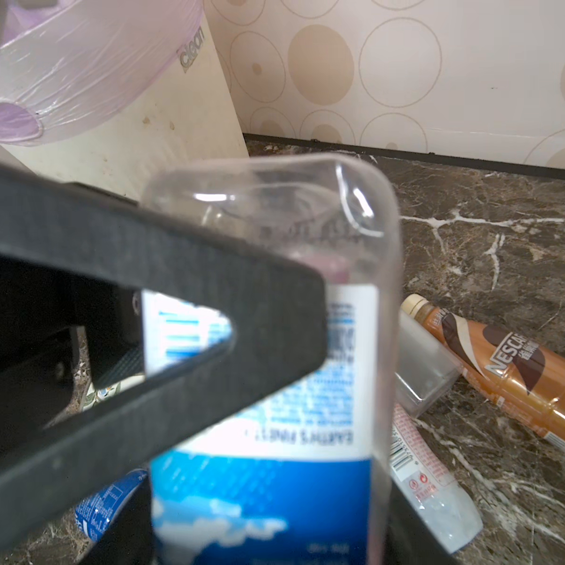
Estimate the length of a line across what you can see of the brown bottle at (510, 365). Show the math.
Real size ≈ 5.6 cm
Opposite edges: (488, 399), (528, 338)
Size in the image = √((528 − 488)² + (399 − 338)²) = 73 px
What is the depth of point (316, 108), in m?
0.518
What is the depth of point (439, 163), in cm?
43.6
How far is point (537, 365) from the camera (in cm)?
23.7
